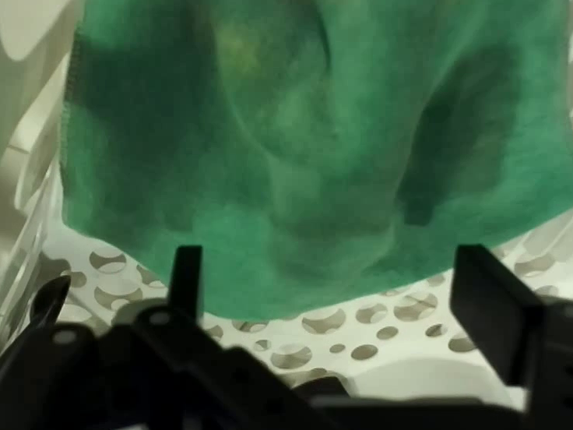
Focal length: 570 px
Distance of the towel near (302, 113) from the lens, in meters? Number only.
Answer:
0.184
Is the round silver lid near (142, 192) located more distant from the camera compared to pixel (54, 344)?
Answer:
Not found.
